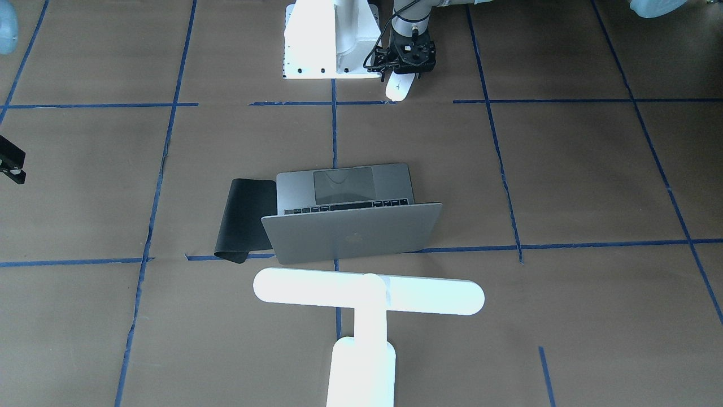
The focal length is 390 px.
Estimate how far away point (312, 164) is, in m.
0.923
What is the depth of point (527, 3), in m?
1.185
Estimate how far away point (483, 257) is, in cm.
84.8
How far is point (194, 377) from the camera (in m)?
0.728
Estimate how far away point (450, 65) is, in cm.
106.5
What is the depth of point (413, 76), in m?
1.031
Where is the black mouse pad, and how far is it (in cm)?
(242, 231), 83.8 cm
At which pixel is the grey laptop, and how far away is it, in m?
(324, 216), 0.651 m
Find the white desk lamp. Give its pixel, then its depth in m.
(362, 371), 0.423 m
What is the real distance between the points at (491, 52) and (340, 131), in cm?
50.1
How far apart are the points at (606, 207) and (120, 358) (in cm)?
107.9
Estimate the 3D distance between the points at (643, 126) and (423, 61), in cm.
64.5
